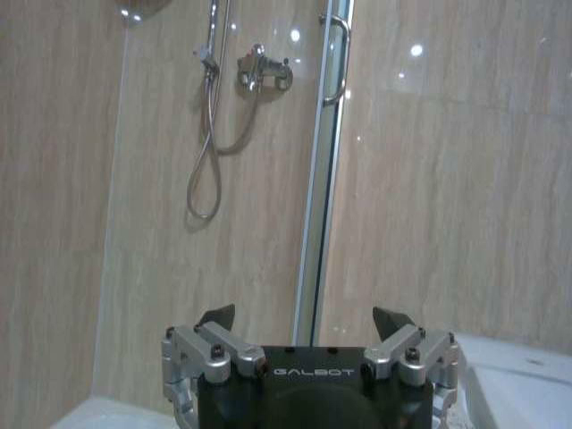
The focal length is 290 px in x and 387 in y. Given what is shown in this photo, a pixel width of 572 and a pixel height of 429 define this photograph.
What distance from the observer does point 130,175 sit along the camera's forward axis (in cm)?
113.8

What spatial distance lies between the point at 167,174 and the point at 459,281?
44.35 inches

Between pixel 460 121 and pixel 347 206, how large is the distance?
1.545ft

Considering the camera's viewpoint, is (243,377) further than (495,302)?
No

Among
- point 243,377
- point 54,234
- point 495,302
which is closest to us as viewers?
point 243,377

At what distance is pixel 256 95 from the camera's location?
111.4 cm

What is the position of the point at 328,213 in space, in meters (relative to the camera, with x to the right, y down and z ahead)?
(0.095, -0.003, 0.733)

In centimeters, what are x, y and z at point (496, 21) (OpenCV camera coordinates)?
(74.3, -52.3, 105.7)

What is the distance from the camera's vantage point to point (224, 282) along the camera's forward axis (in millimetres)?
1108

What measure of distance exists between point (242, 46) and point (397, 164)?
67.4cm

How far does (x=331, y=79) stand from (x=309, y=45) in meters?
0.490

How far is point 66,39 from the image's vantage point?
2.998 ft

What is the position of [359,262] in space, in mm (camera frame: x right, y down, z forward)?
(254, 131, 1076)

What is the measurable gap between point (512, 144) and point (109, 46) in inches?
58.78

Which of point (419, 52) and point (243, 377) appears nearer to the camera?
point (243, 377)

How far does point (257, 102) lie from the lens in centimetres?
111.5

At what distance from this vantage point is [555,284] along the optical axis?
1.024 m

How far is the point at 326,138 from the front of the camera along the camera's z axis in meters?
0.685

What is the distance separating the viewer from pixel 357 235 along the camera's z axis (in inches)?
42.49

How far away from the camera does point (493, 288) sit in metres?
1.039

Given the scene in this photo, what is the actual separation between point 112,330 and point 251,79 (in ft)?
2.948

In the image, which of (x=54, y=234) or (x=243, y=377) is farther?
(x=54, y=234)

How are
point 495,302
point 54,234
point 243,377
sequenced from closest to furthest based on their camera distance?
point 243,377 < point 54,234 < point 495,302
